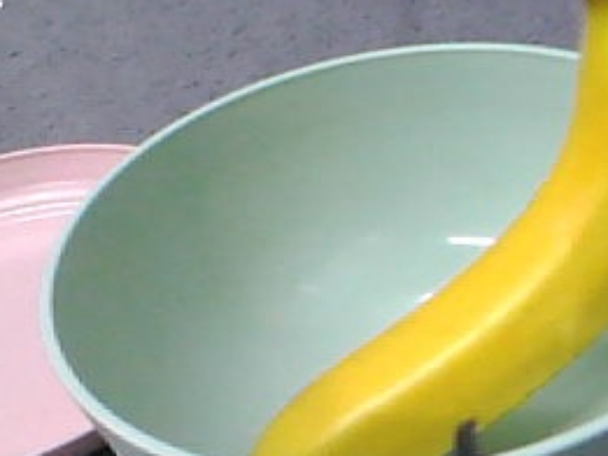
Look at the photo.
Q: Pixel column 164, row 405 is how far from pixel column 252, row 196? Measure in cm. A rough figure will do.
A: 8 cm
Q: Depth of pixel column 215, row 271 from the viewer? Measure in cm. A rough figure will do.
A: 39 cm
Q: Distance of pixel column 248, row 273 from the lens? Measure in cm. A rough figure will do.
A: 39 cm
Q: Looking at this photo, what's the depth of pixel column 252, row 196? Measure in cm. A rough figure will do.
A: 39 cm
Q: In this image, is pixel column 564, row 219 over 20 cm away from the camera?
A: Yes
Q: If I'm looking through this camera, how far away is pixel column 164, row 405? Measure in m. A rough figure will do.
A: 0.35 m
